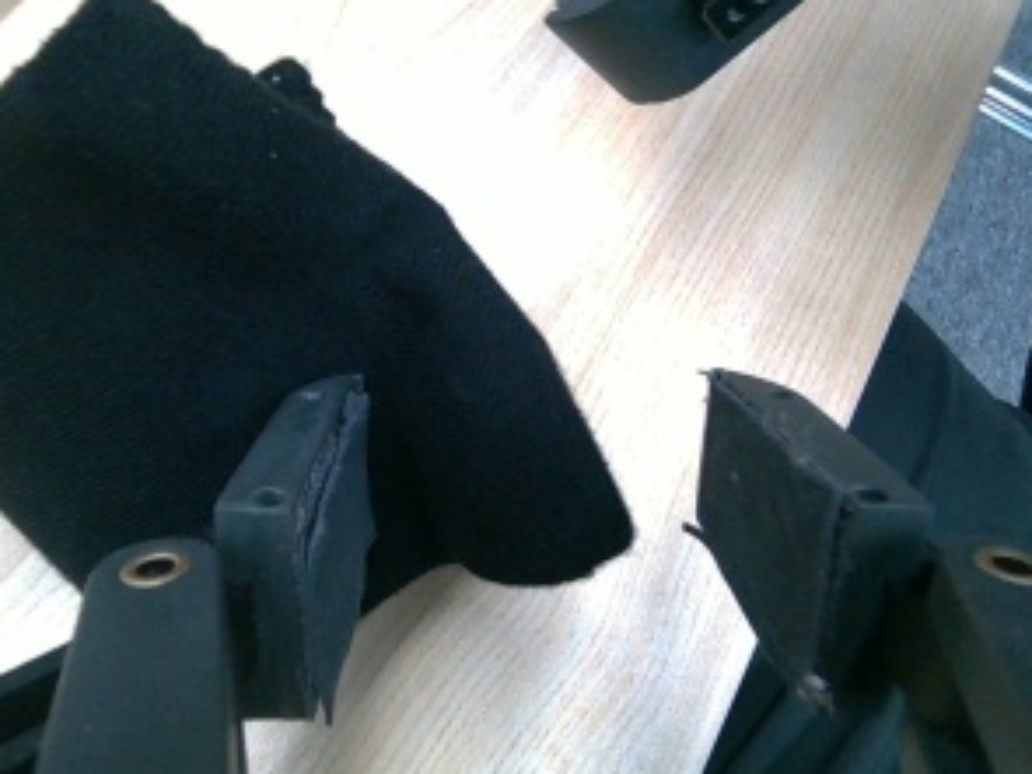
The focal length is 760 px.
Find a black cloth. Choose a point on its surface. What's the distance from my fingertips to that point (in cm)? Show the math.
Where the fingertips would meet: pixel (523, 439), depth ≈ 11.4 cm
Black cloth: pixel (141, 253), depth ≈ 9.9 cm
Ahead = object depth − fingertip depth = 9.9 − 11.4 = -1.5 cm
Right of the fingertips ≈ -5.1 cm
Down from the fingertips ≈ -2.5 cm
Distance = √(ahead² + right² + down²) = √((-1.5)² + (-5.1)² + (-2.5)²) = 5.9 cm
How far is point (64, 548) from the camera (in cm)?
10.0
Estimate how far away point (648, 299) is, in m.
0.16
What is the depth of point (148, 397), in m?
0.10
